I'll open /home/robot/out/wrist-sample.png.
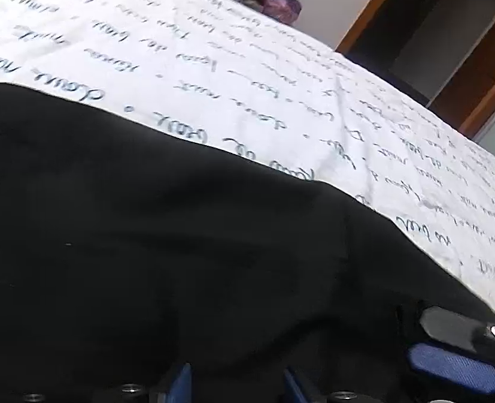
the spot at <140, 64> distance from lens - 34 centimetres
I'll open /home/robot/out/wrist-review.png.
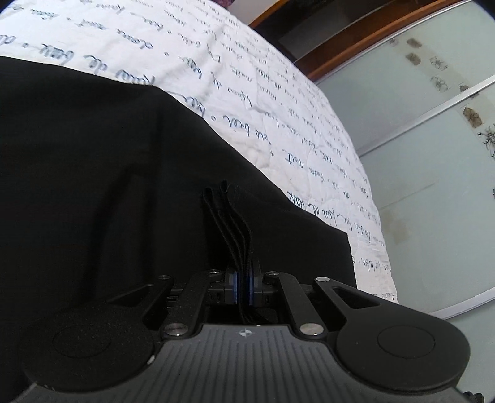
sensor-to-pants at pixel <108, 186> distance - 11 centimetres
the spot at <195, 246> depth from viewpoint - 14 centimetres
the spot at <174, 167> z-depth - 15 centimetres
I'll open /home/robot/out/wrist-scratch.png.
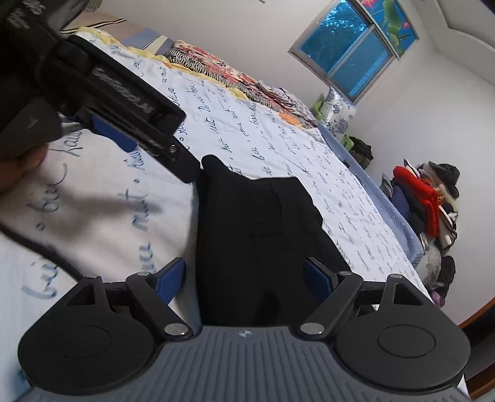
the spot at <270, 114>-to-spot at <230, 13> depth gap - 73 centimetres
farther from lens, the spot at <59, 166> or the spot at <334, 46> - The spot at <334, 46>
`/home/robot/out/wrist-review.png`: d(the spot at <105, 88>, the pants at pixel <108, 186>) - 7 centimetres
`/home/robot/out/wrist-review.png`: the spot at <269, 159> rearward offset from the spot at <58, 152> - 16 centimetres
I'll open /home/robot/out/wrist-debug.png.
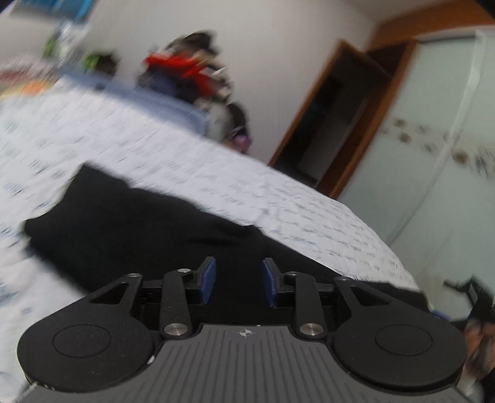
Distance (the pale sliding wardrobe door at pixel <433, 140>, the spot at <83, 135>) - 149 centimetres
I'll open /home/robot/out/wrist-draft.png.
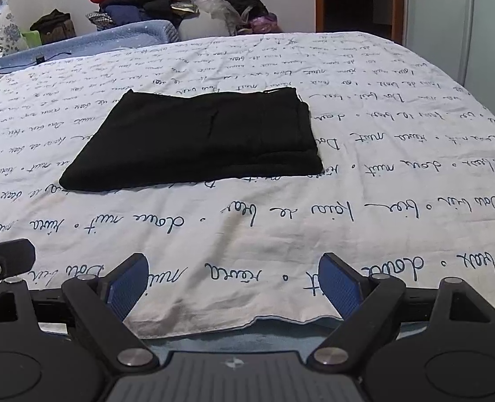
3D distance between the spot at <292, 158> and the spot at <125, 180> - 17 centimetres
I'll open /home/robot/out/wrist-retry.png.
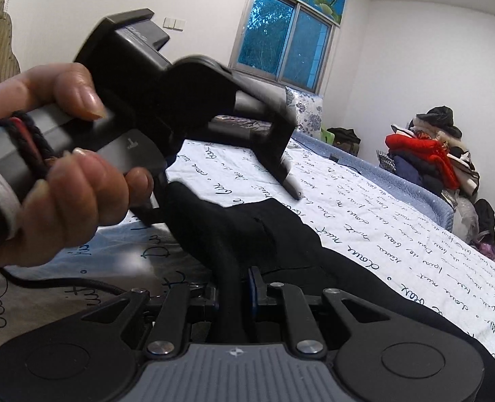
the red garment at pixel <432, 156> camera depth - 143 centimetres
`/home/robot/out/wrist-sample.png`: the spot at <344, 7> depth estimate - 232 centimetres
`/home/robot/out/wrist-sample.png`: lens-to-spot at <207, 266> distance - 19 centimetres
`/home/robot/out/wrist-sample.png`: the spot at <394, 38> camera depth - 337 centimetres
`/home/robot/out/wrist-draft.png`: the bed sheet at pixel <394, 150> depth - 34 centimetres
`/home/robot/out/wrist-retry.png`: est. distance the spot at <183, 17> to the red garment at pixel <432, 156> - 222 centimetres
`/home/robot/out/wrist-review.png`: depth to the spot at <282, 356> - 5 centimetres
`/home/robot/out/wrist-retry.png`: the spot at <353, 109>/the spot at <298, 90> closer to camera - The spot at <298, 90>
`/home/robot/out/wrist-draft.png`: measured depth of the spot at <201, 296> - 21 centimetres
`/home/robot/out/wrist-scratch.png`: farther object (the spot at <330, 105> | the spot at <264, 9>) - The spot at <330, 105>
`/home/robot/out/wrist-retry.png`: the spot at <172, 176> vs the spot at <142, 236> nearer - The spot at <142, 236>
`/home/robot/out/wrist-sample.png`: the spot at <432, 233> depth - 37 centimetres
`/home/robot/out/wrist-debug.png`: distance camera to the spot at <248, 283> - 26 centimetres
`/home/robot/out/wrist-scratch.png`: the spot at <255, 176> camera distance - 32 centimetres
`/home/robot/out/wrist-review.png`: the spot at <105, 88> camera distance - 12 centimetres
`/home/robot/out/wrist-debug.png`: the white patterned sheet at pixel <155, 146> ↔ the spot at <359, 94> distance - 344 centimetres
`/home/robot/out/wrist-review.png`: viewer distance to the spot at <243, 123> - 24 centimetres
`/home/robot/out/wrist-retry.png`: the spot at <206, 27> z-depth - 182 centimetres
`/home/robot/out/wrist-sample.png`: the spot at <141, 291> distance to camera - 17 centimetres
